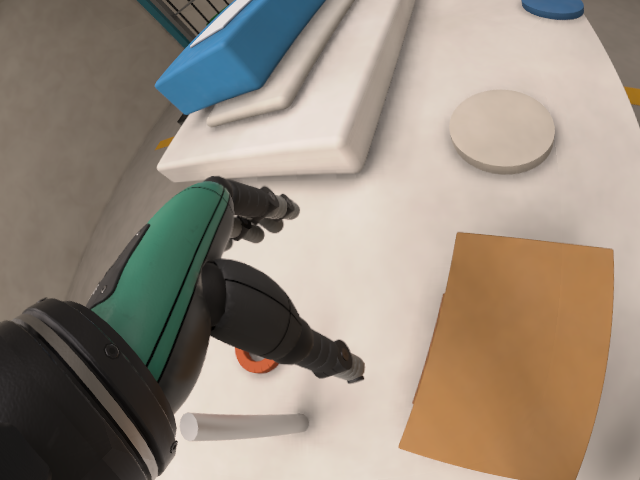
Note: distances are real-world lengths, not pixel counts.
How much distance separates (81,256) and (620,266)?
4.874 metres

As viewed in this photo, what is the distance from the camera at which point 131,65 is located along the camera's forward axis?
3565mm

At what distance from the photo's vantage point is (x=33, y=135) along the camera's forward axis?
259.6cm

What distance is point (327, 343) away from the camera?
13.8 centimetres

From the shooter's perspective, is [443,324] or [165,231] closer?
[165,231]

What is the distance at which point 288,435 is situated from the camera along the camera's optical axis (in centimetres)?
34.6

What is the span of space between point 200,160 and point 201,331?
0.618 metres

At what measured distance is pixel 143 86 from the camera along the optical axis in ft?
12.546

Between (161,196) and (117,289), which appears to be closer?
(117,289)

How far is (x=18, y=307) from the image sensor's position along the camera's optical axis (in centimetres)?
260.5

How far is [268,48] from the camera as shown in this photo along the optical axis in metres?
0.543

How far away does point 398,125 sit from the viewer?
19.39 inches

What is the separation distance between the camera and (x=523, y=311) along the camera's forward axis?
18.7 cm

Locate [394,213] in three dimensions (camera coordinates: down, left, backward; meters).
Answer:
(-0.037, -0.104, -0.421)

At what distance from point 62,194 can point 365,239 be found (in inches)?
175.64

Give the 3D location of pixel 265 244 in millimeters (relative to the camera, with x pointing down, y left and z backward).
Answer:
(8, 93, -519)

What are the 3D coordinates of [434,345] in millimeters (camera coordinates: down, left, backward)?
(79, -86, -211)

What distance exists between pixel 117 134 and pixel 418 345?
15.821ft

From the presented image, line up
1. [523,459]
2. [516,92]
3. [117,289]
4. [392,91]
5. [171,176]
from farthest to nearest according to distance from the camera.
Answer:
1. [171,176]
2. [392,91]
3. [516,92]
4. [523,459]
5. [117,289]

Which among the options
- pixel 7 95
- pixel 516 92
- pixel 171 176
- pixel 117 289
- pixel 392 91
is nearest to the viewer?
pixel 117 289

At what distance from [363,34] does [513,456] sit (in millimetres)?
701

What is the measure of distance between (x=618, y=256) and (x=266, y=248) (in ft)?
1.695

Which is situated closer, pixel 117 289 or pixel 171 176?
pixel 117 289
